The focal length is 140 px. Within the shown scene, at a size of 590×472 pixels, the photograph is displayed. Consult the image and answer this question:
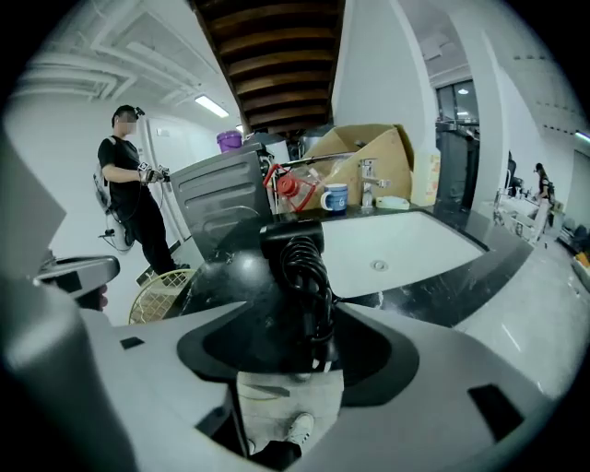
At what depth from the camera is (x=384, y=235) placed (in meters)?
0.31

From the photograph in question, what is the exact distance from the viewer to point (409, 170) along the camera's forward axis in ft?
1.41

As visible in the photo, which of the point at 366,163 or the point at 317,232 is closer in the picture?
the point at 317,232

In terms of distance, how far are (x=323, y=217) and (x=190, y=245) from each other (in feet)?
7.11

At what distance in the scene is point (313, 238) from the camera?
0.23m

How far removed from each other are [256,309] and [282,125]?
2.61 m

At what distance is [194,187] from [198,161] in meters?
0.13

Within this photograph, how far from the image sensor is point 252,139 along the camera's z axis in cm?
107.9

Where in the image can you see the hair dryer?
[290, 241]

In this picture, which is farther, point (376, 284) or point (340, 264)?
point (340, 264)

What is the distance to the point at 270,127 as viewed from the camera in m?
1.96

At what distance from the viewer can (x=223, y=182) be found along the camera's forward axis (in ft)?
1.95

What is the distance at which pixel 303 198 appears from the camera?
19.83 inches

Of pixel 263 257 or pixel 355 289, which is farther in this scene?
pixel 263 257

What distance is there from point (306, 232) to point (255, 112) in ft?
7.72

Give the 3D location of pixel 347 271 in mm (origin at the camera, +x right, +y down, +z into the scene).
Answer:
(90, 63, 226)

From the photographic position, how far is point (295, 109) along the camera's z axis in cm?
166.1

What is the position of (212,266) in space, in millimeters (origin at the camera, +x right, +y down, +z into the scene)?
(-185, 73, 284)
